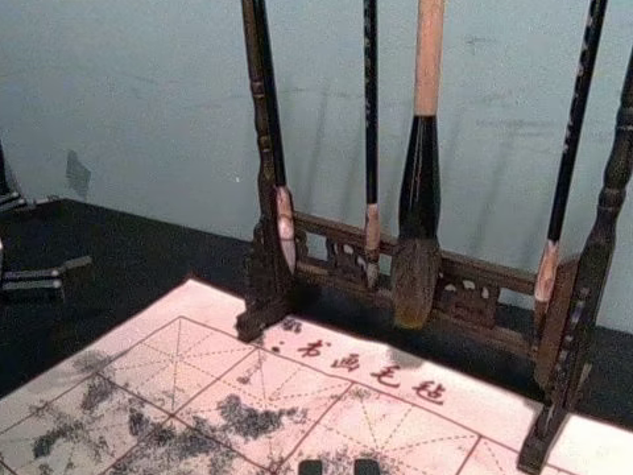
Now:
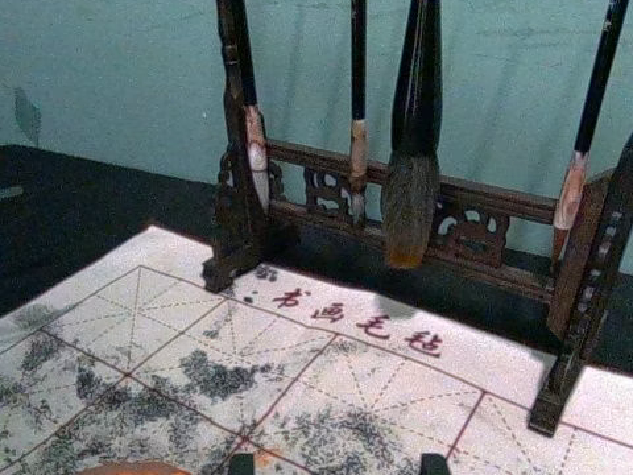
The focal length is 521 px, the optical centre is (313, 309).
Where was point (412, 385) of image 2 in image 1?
[418, 429]
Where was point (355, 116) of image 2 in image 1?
[369, 201]
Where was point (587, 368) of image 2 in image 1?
[572, 417]
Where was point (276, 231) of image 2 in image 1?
[301, 288]
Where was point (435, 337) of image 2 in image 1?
[439, 386]
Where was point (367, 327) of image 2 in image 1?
[379, 377]
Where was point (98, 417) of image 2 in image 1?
[148, 452]
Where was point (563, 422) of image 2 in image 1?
[548, 464]
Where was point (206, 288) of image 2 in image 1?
[239, 338]
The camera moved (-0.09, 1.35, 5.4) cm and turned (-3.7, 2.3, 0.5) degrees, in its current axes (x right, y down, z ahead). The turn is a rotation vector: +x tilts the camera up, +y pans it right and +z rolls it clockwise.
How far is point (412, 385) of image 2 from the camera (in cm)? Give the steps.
In image 1: (418, 429)
Lens distortion: small
Corrected for the turn = (418, 429) rotated by (3.7, -2.3, -0.5) degrees = (396, 393)
Shift in x = 396 - 412 = -16 px
Pixels from centre = 396 - 313 = 83 px
Depth = (focal length × move right - pixels from centre × move ahead) / shift = (521 × (-0.09) - 83 × 5.4) / (-16) = (-46.89 - 448.2) / (-16) = -495.09 / (-16) = 30.9 cm
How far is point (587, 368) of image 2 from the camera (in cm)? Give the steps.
In image 1: (572, 417)
Lens distortion: small
Corrected for the turn = (572, 417) rotated by (3.7, -2.3, -0.5) degrees = (545, 379)
Shift in x = 545 - 587 = -42 px
Pixels from centre = 545 - 313 = 232 px
Depth = (focal length × move right - pixels from centre × move ahead) / shift = (521 × (-0.09) - 232 × 5.4) / (-42) = (-46.89 - 1252.8) / (-42) = -1299.69 / (-42) = 30.9 cm
